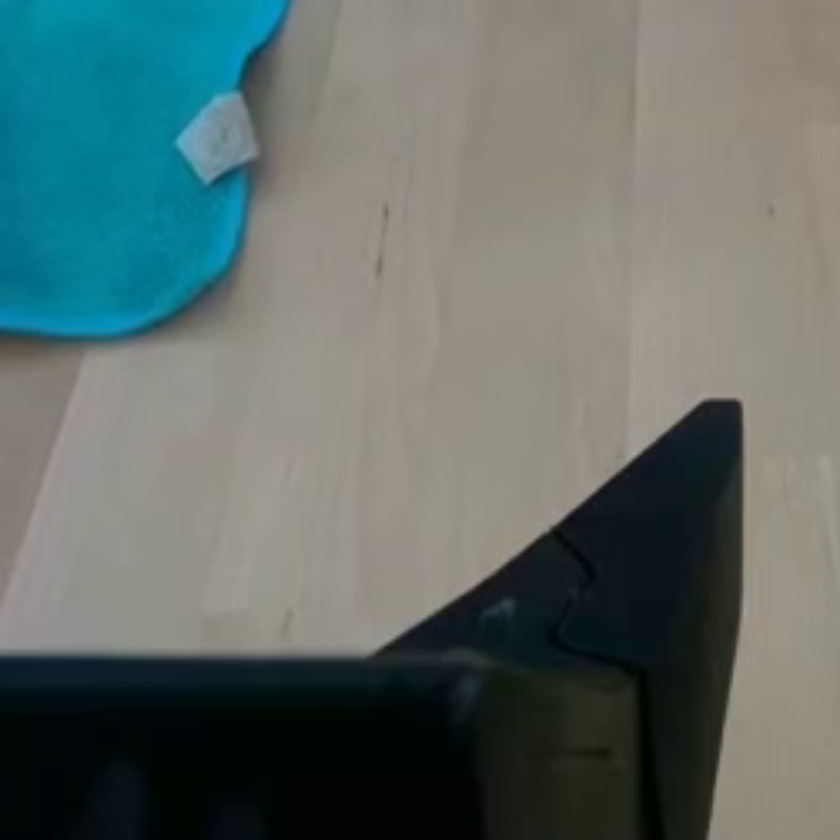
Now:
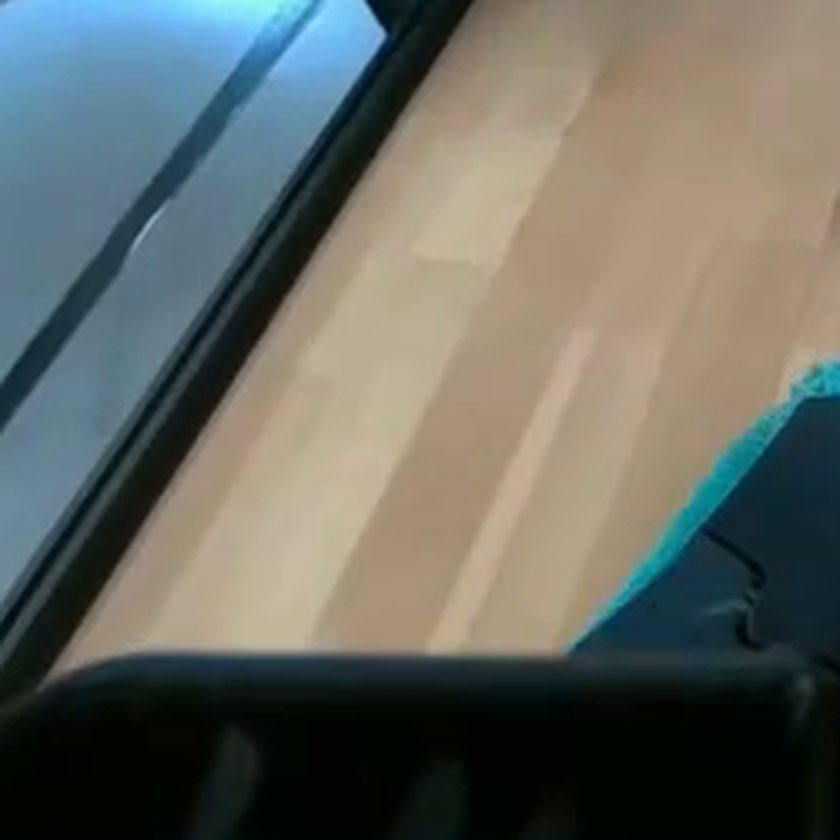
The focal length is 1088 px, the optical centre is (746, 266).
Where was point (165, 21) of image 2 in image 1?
out of view
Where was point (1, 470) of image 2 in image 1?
out of view
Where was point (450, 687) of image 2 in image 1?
on the gripper
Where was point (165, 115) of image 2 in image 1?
out of view
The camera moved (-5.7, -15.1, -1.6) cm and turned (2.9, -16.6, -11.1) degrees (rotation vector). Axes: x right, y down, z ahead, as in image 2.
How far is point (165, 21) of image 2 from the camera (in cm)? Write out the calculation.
Same point in image 1: out of view, so can't triangulate
Estimated depth: about 237.3 cm
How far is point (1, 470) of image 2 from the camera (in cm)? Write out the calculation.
Same point in image 1: out of view, so can't triangulate
Estimated depth: about 168.0 cm
